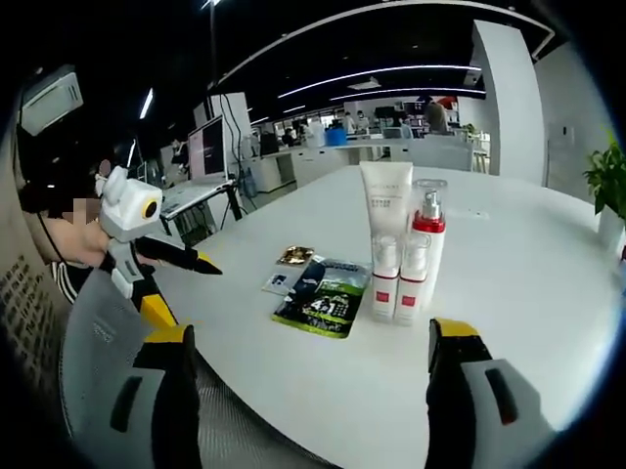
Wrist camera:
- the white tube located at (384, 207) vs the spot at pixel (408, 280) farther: The white tube located at (384, 207).
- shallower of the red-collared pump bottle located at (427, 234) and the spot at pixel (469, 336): The spot at pixel (469, 336).
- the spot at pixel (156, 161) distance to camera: 332 centimetres.
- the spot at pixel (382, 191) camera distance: 21 centimetres.
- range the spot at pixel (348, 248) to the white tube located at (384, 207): 20 centimetres.
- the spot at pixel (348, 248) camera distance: 41 centimetres.
